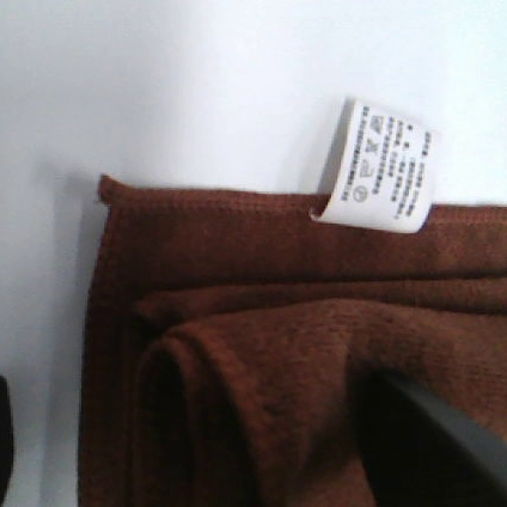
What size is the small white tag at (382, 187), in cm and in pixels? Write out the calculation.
True size ≈ 2.9 cm
Edges: (370, 227), (403, 118)
Size in pixels = √((403 - 370)² + (227 - 118)²) = 114 px
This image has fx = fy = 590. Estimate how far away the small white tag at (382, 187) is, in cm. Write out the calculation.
Distance from the camera = focal length × true size / size in pixels = 590 × 2.9 / 114 = 15.0 cm
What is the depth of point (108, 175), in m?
0.131
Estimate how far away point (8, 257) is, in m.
0.125
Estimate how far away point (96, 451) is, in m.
0.133
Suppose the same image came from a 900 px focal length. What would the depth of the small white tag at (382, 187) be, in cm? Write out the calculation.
Distance from the camera = focal length × true size / size in pixels = 900 × 2.9 / 114 = 22.9 cm
